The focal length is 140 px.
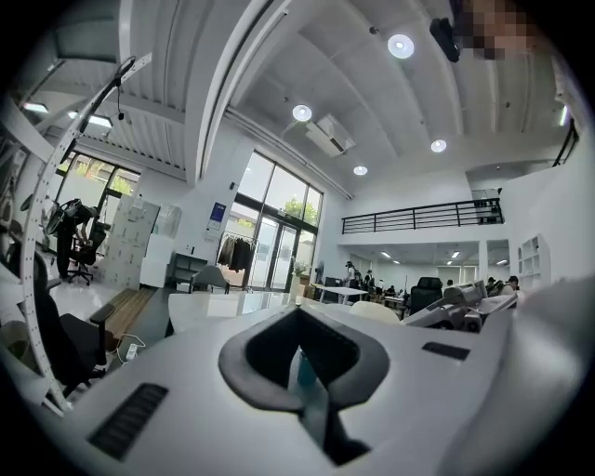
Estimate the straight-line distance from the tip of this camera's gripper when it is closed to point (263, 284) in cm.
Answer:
442.3

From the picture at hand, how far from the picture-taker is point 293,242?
16.349 feet

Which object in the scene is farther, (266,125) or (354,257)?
(354,257)

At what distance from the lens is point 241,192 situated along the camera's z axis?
385.4cm

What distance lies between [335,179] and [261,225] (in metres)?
3.751

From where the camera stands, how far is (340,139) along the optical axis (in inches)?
145.03

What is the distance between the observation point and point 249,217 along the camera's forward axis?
401.2 cm

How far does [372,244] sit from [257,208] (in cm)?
425.1

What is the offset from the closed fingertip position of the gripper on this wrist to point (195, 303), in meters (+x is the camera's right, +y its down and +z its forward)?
(-0.548, 0.298, 0.509)

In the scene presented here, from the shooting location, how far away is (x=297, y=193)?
5188 mm

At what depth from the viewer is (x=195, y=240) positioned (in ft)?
9.330

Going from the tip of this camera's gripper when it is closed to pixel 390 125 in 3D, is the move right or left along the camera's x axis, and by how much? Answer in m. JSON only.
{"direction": "right", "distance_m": 3.061}

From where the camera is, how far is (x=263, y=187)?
4322 millimetres

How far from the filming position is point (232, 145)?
11.321ft

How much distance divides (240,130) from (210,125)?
109.71 inches

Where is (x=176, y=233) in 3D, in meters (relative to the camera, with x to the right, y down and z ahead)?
(-2.678, -0.094, 2.572)

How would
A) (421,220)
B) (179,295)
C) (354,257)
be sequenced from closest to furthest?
(179,295) < (421,220) < (354,257)

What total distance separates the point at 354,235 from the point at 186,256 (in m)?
5.611

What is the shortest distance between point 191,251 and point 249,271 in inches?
65.21

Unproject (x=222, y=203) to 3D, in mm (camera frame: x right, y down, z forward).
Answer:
(-1878, -887, 3281)

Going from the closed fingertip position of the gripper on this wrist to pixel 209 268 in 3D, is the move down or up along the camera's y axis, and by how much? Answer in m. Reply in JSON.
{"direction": "down", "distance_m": 0.367}

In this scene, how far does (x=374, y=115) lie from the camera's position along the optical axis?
10.632 feet

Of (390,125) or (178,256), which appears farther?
(390,125)

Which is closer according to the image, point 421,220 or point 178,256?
point 178,256

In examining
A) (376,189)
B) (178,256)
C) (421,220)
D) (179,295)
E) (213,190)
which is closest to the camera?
(179,295)

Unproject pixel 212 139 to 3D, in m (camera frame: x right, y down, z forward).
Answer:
(-1.391, -1.623, 1.842)

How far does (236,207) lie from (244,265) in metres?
1.648
